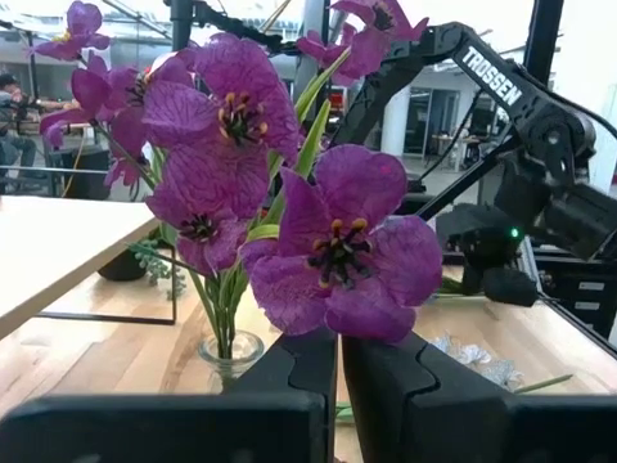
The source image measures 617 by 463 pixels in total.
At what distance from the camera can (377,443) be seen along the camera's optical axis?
0.074 metres

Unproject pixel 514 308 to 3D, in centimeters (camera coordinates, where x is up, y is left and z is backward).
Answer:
(-10.8, -29.2, -59.0)

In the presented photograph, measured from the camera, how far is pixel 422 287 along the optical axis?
0.086 metres

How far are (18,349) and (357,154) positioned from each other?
18.35 inches

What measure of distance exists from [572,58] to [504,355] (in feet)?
12.134

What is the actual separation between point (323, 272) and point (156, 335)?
1.381ft

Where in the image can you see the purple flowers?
(324, 251)

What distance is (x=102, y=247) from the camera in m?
0.310

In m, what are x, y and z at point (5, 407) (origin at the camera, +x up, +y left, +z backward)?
(-0.144, 0.248, -0.332)

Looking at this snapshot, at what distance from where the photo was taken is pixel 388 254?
8.7 cm

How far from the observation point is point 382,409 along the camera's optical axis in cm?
6.9

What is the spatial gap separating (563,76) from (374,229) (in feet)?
13.191

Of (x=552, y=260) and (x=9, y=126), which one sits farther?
(x=9, y=126)

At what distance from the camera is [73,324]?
1.535 feet

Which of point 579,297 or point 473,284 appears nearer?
point 473,284

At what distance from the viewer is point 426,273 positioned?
0.086 meters

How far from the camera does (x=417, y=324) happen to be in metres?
0.522

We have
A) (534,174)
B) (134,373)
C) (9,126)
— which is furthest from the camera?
(9,126)
